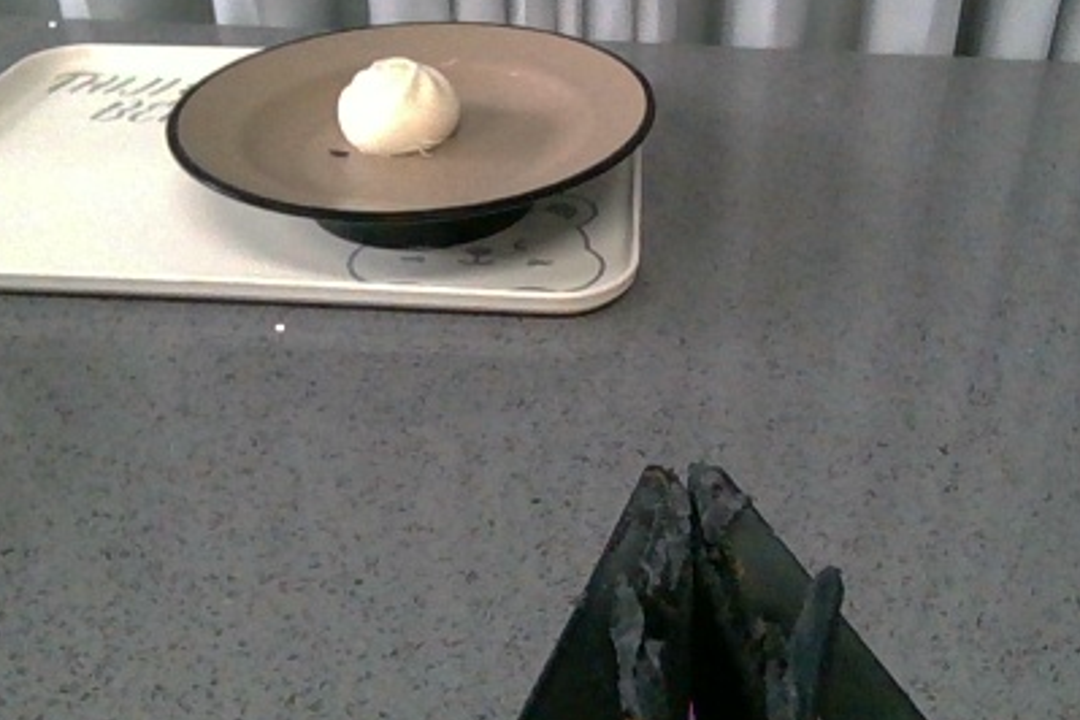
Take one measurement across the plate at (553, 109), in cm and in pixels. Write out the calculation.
Physical size ≈ 21.1 cm
Opposite edges: (169, 133), (645, 133)
Size in the image = 645 - 169 = 476 px
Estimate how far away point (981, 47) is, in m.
0.71
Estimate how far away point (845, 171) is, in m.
0.56
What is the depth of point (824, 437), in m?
0.38
